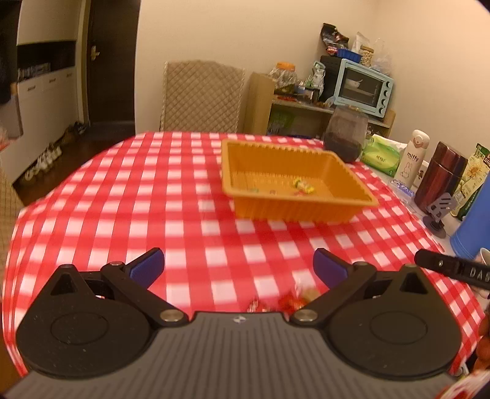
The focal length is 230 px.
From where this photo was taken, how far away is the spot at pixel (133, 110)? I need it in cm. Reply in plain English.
The distance from the camera to the spot at pixel (133, 110) is 265 centimeters.
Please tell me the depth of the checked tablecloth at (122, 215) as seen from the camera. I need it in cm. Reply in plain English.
The camera sees the checked tablecloth at (122, 215) at a depth of 33 centimeters.
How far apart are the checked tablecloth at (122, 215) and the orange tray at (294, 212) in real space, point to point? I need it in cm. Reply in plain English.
The estimated distance from the orange tray at (294, 212) to the checked tablecloth at (122, 215) is 28 centimeters.
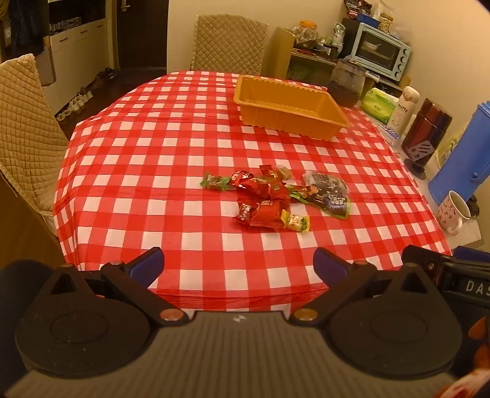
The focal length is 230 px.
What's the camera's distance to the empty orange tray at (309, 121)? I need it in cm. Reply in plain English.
The camera is separated from the empty orange tray at (309, 121) by 47 centimeters.
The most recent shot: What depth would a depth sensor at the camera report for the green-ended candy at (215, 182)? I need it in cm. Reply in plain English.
The range from the camera to the green-ended candy at (215, 182) is 36 centimeters.
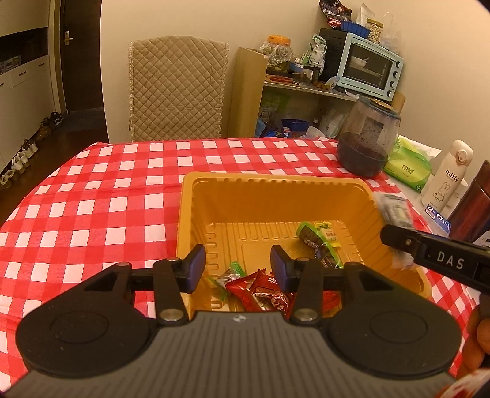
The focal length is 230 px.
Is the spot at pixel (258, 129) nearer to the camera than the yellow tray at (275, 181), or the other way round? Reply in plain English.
The nearer to the camera, of the yellow tray at (275, 181) and the spot at pixel (258, 129), is the yellow tray at (275, 181).
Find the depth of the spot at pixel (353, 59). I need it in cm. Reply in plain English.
Measured from the camera, the spot at pixel (353, 59) is 89 centimeters away.
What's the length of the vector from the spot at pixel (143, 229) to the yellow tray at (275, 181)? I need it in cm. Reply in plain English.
The Euclidean distance from the spot at pixel (143, 229) to the yellow tray at (275, 181) measures 18 centimeters.
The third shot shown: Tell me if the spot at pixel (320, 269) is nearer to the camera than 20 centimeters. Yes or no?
Yes
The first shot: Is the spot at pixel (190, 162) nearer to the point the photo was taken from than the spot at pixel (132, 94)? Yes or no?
Yes
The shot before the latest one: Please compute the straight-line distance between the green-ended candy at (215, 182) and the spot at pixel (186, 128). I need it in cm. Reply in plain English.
The spot at pixel (186, 128) lies at a distance from the green-ended candy at (215, 182) of about 18 centimeters.
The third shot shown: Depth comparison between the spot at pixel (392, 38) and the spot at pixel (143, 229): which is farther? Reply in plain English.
Of the spot at pixel (392, 38) and the spot at pixel (143, 229), the one sitting further away is the spot at pixel (392, 38).
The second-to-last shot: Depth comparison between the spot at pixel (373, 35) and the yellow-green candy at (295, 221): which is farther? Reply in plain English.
Of the two, the spot at pixel (373, 35) and the yellow-green candy at (295, 221), the farther is the spot at pixel (373, 35).
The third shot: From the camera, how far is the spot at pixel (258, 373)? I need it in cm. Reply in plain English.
The distance from the camera to the spot at pixel (258, 373) comes out to 4 centimeters.
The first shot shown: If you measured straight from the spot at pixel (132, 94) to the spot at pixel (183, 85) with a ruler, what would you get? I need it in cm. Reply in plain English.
Between the spot at pixel (132, 94) and the spot at pixel (183, 85), the distance is 195 centimeters.
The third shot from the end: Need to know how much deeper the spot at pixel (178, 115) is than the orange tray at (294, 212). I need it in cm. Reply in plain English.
The camera's distance to the spot at pixel (178, 115) is greater than its distance to the orange tray at (294, 212) by 78 centimeters.
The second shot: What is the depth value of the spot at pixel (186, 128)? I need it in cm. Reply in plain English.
The camera sees the spot at pixel (186, 128) at a depth of 47 centimeters.
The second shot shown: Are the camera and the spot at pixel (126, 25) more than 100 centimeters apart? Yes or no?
Yes
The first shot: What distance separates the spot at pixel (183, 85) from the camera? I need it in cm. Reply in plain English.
From the lens, the spot at pixel (183, 85) is about 107 centimeters away.
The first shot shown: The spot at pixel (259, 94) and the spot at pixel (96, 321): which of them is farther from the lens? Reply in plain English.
Between the spot at pixel (259, 94) and the spot at pixel (96, 321), the greater distance from the camera belongs to the spot at pixel (259, 94).
